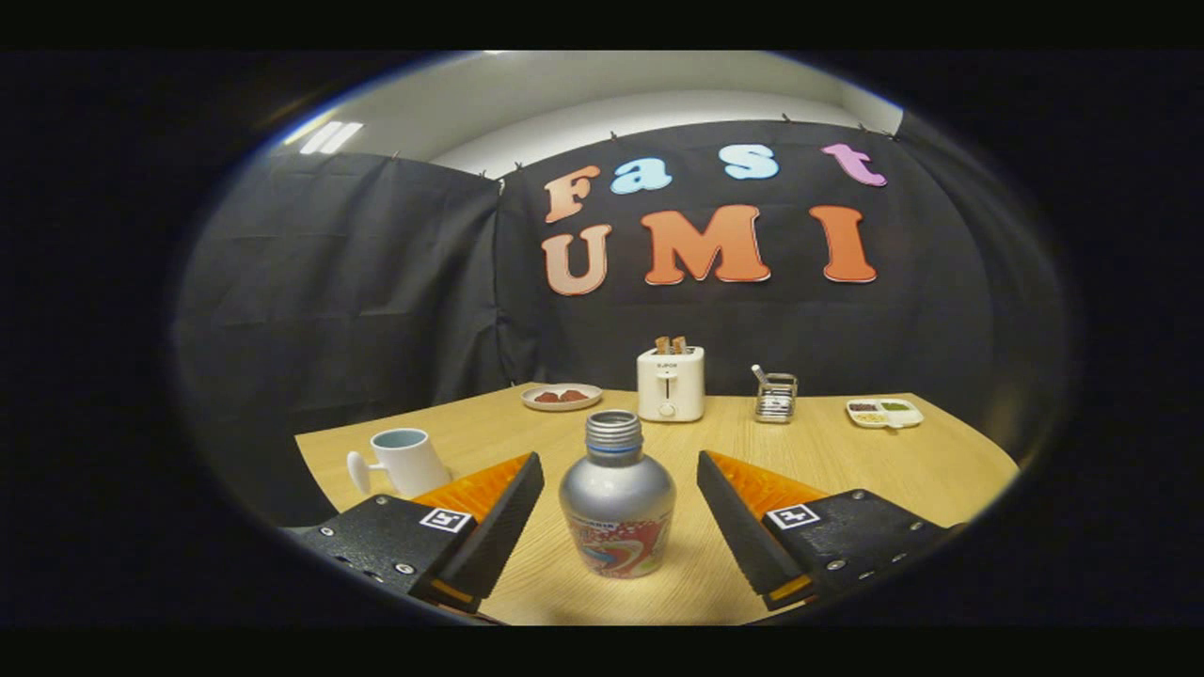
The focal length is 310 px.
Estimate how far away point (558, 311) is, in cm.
108.5
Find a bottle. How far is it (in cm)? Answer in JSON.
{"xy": [616, 485], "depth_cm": 16.0}
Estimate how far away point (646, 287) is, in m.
0.916
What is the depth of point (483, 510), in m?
0.093
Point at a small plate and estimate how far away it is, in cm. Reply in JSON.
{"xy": [570, 405], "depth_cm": 70.3}
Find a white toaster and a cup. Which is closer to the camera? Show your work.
White toaster: at (666, 372), depth ≈ 58.6 cm
Cup: at (411, 449), depth ≈ 29.7 cm
Depths: 29.7 < 58.6
Answer: cup
